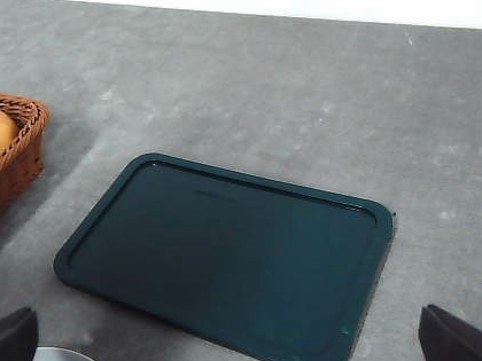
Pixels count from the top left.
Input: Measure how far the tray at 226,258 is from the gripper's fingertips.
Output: 31 cm.
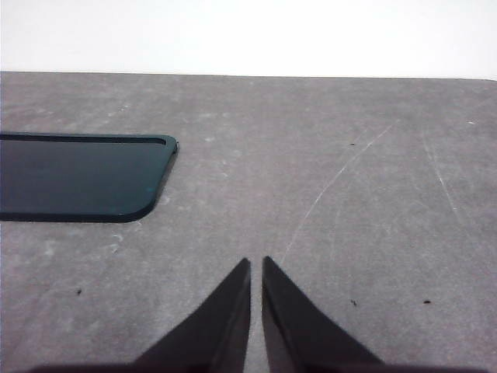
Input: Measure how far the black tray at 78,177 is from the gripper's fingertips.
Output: 31 cm.
